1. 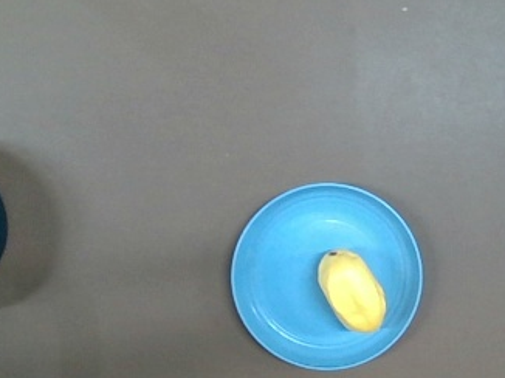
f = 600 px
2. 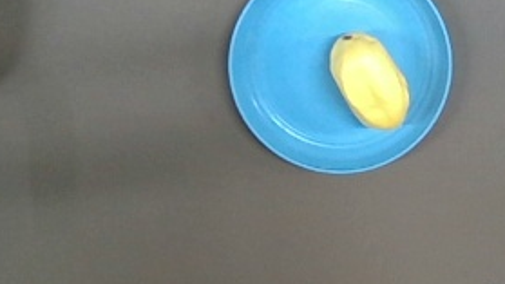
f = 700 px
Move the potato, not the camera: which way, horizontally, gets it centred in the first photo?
left

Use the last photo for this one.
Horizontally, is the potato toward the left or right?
right

